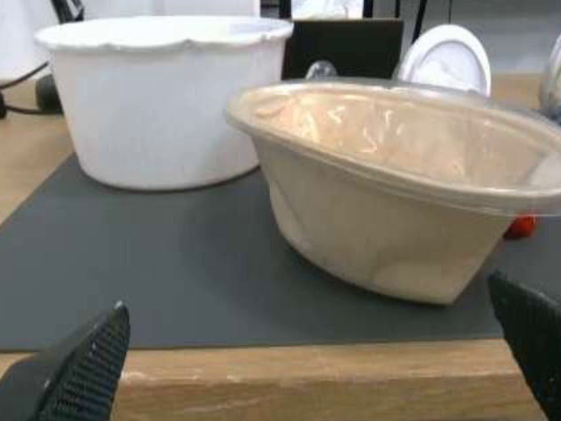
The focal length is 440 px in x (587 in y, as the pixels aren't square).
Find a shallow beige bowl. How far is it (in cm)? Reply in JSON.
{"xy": [413, 179], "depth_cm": 17.6}
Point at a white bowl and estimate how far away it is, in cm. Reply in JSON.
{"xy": [157, 94], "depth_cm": 32.1}
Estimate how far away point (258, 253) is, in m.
0.283
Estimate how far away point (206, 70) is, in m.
0.322
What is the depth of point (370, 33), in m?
0.664
